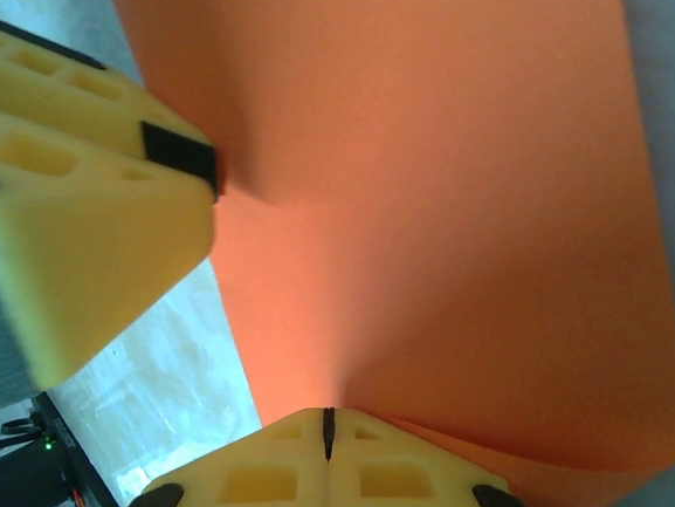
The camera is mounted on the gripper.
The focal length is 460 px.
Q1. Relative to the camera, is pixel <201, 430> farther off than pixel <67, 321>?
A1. Yes

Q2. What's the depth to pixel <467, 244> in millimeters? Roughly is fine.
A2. 67 millimeters

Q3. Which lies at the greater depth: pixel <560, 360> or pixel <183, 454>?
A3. Pixel <183, 454>

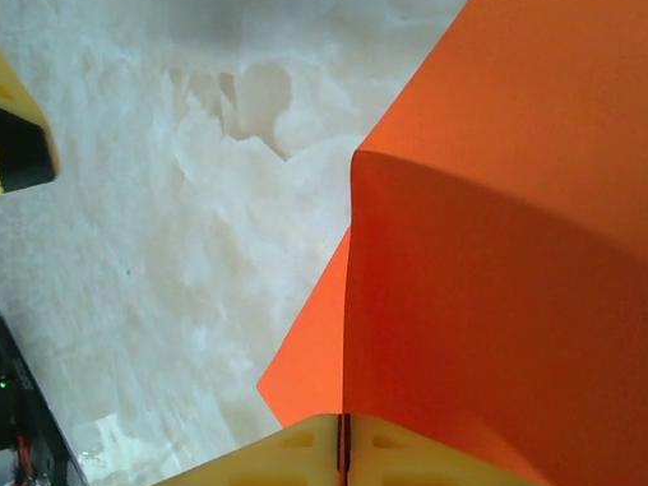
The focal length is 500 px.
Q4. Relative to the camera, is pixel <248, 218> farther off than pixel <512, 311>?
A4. Yes

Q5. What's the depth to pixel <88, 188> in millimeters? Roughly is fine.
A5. 279 millimeters

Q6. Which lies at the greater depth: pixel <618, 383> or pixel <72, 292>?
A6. Pixel <72, 292>

